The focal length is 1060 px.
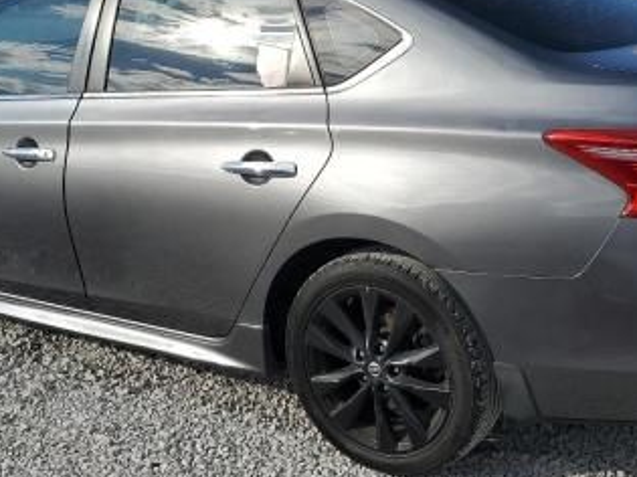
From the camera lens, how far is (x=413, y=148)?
9.38 ft

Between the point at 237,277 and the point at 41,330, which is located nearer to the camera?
the point at 237,277

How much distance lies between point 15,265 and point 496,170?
6.40 feet

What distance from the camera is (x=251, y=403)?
3.71 meters

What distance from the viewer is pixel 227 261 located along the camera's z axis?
3256 millimetres

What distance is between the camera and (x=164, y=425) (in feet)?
11.7

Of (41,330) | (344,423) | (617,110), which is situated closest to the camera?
(617,110)

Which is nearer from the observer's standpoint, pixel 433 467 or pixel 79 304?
pixel 433 467

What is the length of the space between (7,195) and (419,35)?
66.4 inches

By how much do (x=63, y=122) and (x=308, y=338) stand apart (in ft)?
3.86

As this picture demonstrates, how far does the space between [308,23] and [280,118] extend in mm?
305

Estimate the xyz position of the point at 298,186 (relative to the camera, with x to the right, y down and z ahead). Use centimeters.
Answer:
(-6, -15, 304)

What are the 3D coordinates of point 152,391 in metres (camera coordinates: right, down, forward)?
(-0.59, 0.55, 3.83)

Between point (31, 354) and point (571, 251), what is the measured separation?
2362 millimetres

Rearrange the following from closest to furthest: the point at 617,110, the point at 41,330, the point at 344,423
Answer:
the point at 617,110 → the point at 344,423 → the point at 41,330

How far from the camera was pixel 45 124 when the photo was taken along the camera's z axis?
144 inches

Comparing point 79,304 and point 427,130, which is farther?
point 79,304

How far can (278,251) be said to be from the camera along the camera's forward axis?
10.3ft

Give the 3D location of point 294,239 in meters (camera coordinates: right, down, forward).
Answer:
(-0.07, 0.00, 3.08)

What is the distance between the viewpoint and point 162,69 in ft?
11.3

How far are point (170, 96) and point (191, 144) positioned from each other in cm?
21

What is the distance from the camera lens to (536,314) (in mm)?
2754

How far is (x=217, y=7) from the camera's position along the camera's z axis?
3.35 metres
